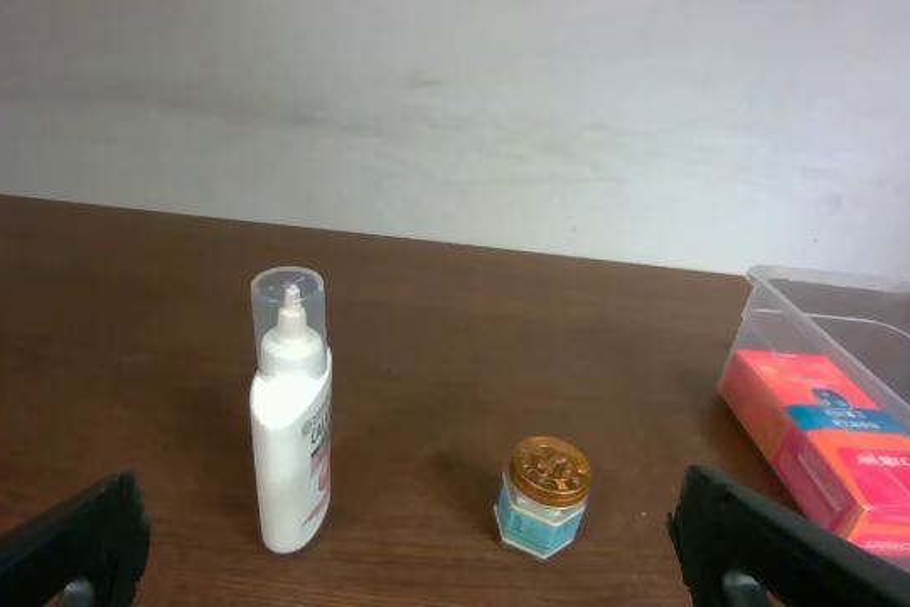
Question: Taking x to grow rightward, would the offset dx = x_centre - x_object for the white bottle at (292, 380) be negative or positive?
Answer: positive

Question: If the arm reached for the image centre instead of the orange box at (870, 486), which way would it be off from the orange box at (870, 486), left or right?
Answer: left

Question: Relative to the white bottle at (292, 380), does the gripper go toward or away from it when sliding slightly left in the camera's view?
Answer: toward

